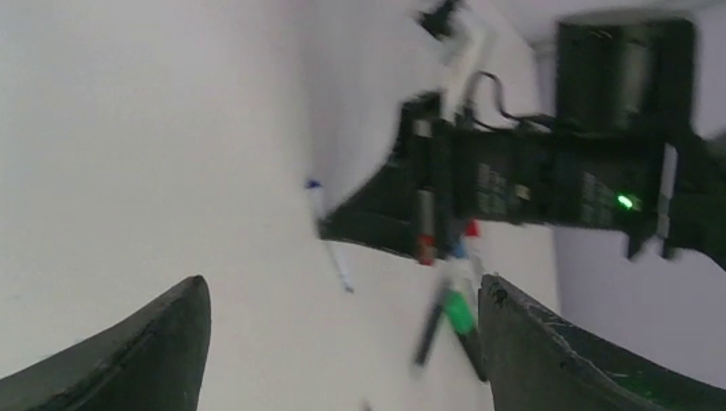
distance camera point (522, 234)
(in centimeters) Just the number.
76.5
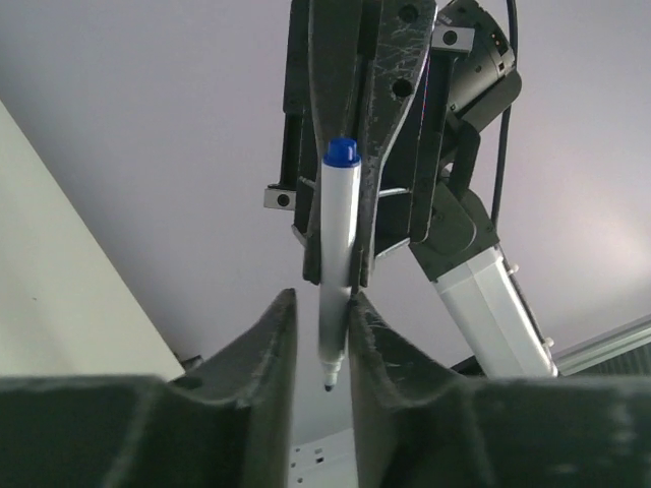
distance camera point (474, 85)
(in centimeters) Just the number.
25.2
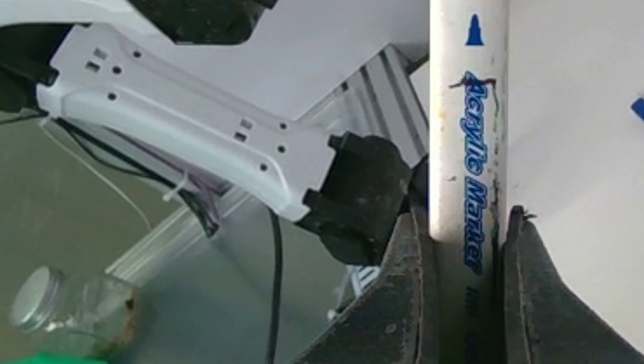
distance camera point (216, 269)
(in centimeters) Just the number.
90.0
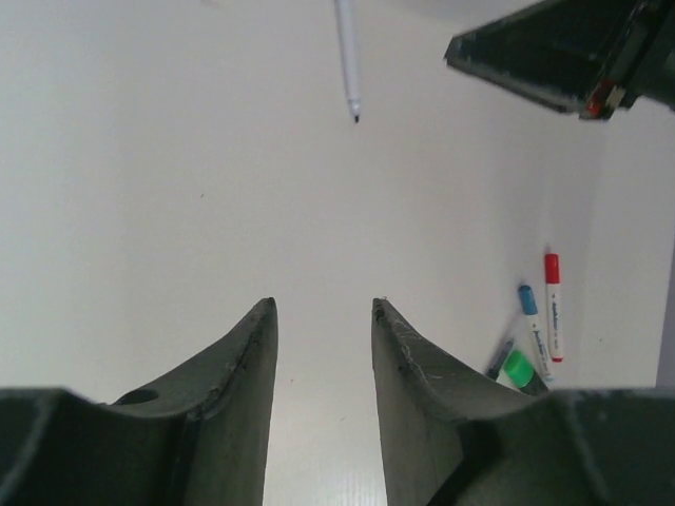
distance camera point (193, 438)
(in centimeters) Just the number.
5.6
